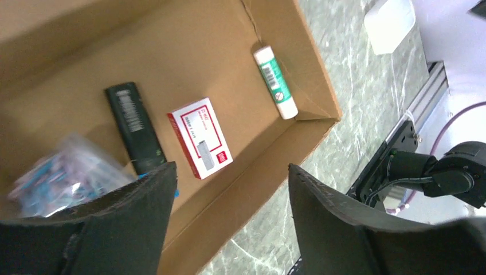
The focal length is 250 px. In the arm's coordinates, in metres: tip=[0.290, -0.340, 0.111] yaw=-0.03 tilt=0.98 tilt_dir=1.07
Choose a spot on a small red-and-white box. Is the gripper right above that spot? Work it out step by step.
Small red-and-white box: pixel (195, 123)
Where the gripper would land: (176, 151)
Error right in the picture ≈ 0.012 m
Error up in the picture ≈ 0.026 m
Picture right, in the arm's axes = (cos(yaw), sin(yaw)) = (cos(-0.03), sin(-0.03)) = (1.000, -0.030)
Picture up, in the arm's axes = (-sin(yaw), cos(yaw)) = (0.030, 1.000)
Move = error right * picture right + error up * picture up = 0.012 * (1.000, -0.030) + 0.026 * (0.030, 1.000) = (0.013, 0.026) m
New position = tip + move = (0.290, -0.340) + (0.013, 0.026) = (0.303, -0.314) m
Length of the move = sqrt(0.013^2 + 0.026^2) = 0.029 m
Lined up (within 0.02 m)? 0.029 >= 0.02, so no
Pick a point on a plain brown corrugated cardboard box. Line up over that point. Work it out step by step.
Plain brown corrugated cardboard box: pixel (75, 51)
Where the gripper would land: (176, 151)
Error right in the picture ≈ -0.077 m
Error up in the picture ≈ 0.079 m
Picture right, in the arm's axes = (cos(yaw), sin(yaw)) = (cos(-0.03), sin(-0.03)) = (1.000, -0.030)
Picture up, in the arm's axes = (-sin(yaw), cos(yaw)) = (0.030, 1.000)
Move = error right * picture right + error up * picture up = -0.077 * (1.000, -0.030) + 0.079 * (0.030, 1.000) = (-0.075, 0.081) m
New position = tip + move = (0.290, -0.340) + (-0.075, 0.081) = (0.215, -0.259) m
Length of the move = sqrt((-0.075)^2 + 0.081^2) = 0.110 m
Lined up already (within 0.02 m)? 0.110 >= 0.02, so no
